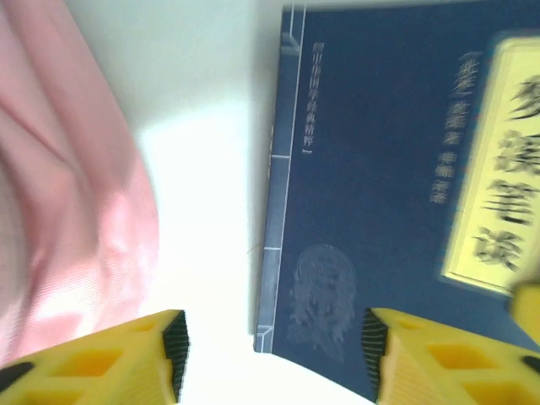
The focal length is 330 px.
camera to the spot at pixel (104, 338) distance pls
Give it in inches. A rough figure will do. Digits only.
3
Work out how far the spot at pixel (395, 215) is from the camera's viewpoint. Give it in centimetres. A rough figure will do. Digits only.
14
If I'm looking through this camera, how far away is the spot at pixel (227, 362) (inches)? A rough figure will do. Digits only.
8
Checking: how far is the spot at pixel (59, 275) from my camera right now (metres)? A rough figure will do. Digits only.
0.12
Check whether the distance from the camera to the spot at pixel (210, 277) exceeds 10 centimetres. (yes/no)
yes
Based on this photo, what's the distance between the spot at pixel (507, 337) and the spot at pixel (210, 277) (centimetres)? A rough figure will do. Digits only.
14
